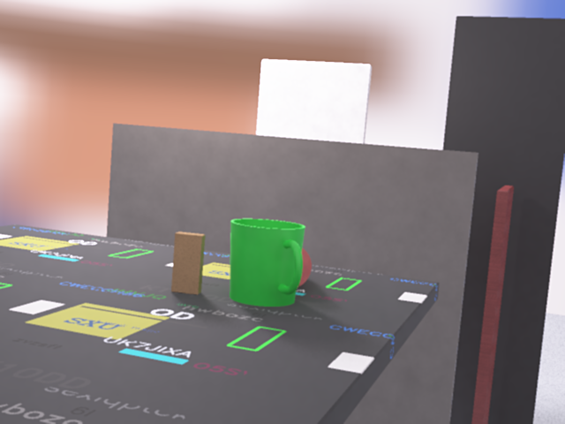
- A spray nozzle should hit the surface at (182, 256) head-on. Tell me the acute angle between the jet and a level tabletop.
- 0°
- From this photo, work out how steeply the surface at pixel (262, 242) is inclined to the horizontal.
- 87°
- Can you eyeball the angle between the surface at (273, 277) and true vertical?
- 4°
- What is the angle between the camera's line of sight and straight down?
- 84°
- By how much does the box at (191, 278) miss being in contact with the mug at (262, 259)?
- 35 mm
